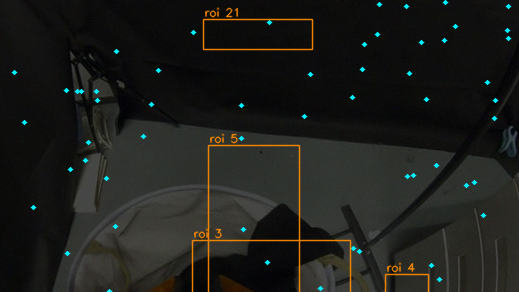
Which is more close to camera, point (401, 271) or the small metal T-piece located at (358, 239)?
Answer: Point (401, 271).
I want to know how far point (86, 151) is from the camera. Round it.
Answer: Around 106 cm.
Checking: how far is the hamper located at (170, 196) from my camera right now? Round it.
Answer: Around 52 cm.
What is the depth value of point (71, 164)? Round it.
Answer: Around 95 cm.
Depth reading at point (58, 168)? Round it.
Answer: Around 90 cm.
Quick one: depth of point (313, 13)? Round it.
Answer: Around 66 cm.
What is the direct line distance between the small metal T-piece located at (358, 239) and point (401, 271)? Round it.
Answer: Around 22 cm.
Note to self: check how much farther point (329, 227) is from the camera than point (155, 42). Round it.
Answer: Around 19 cm.
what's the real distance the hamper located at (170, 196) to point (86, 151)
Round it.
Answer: Around 78 cm.
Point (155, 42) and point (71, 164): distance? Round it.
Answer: Around 65 cm.
